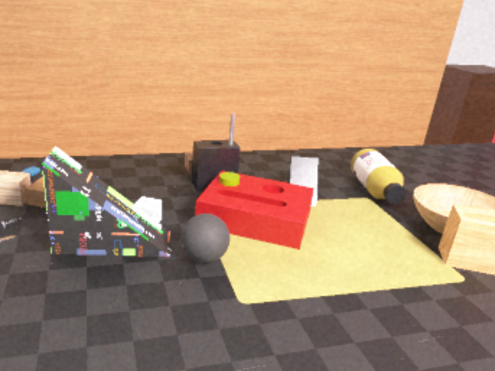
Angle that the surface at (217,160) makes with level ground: 90 deg
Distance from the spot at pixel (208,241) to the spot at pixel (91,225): 13cm
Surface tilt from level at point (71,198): 90 deg
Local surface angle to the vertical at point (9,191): 0 deg
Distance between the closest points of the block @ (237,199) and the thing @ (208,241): 4cm
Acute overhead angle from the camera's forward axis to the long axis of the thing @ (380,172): 9 deg
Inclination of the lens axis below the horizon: 24 deg
